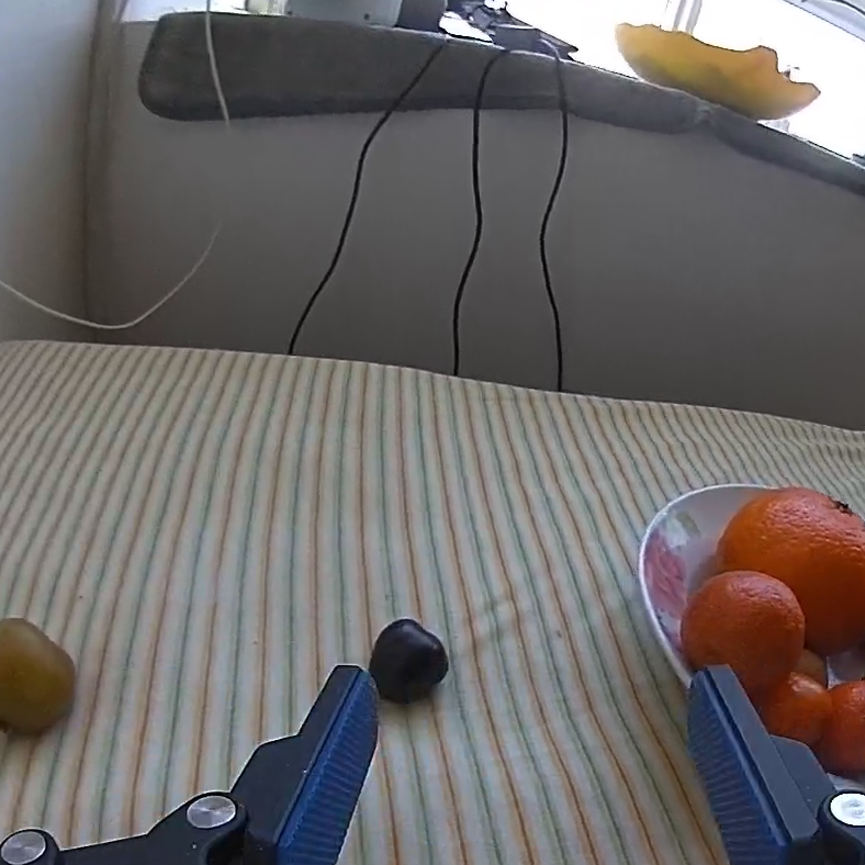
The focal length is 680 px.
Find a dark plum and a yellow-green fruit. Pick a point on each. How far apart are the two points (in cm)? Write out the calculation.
Dark plum: at (409, 660), depth ≈ 20.4 cm
Yellow-green fruit: at (25, 676), depth ≈ 14.9 cm
Offset across the image ≈ 10.7 cm
Depth offset = 20.4 − 14.9 = 5.5 cm
Total distance = √(offset across the image² + depth offset²) = √(10.7² + 5.5²) = 12.0 cm
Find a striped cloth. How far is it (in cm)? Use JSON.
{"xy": [217, 490], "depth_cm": 26.1}
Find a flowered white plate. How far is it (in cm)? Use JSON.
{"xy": [662, 561], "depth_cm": 25.2}
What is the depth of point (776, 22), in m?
1.036
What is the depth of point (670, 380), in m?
0.600
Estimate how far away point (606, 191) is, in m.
0.476
